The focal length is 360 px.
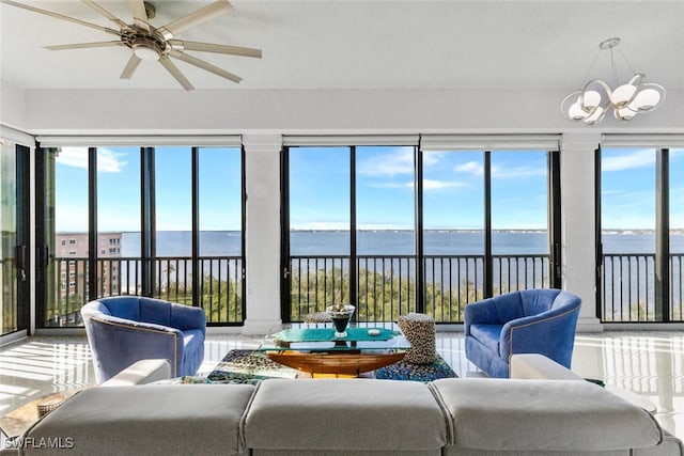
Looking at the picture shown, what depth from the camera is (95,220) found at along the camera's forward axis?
183 inches

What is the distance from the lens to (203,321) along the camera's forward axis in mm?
3365

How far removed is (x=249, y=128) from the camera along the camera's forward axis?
14.2ft

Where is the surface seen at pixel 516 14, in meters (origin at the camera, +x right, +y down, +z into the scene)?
(1.36, -1.67, 2.84)

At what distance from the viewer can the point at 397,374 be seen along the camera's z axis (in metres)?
3.18

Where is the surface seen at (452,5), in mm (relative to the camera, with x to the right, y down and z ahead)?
(833, -1673, 2738)

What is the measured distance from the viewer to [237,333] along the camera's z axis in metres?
4.53

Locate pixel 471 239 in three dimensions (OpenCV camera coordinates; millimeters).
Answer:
(1729, 157, 4844)

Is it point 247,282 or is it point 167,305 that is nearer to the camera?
point 167,305

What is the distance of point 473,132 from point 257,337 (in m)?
3.62

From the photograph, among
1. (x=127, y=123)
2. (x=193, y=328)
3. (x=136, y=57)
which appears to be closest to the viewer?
(x=136, y=57)

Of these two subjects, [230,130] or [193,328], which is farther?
[230,130]

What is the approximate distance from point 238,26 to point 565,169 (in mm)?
4075

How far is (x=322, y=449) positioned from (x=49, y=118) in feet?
16.3

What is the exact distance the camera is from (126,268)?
4.70 meters

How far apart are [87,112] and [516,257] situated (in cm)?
557

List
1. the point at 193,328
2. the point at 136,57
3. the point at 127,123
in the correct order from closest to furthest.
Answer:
the point at 136,57 → the point at 193,328 → the point at 127,123

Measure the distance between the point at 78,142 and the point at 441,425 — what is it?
5.11 meters

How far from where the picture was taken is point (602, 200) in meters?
4.70

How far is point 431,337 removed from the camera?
3406mm

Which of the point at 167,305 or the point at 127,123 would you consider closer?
the point at 167,305

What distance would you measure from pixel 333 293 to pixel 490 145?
2747 mm

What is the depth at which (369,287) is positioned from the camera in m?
4.96
